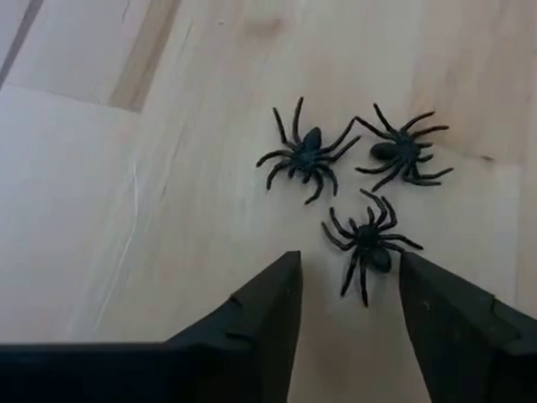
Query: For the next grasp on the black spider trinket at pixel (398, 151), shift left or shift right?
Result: right
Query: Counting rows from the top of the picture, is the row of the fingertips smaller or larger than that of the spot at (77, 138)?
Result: larger
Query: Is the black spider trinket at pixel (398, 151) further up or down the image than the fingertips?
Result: up
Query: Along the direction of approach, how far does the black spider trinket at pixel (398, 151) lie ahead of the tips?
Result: 2.6 cm
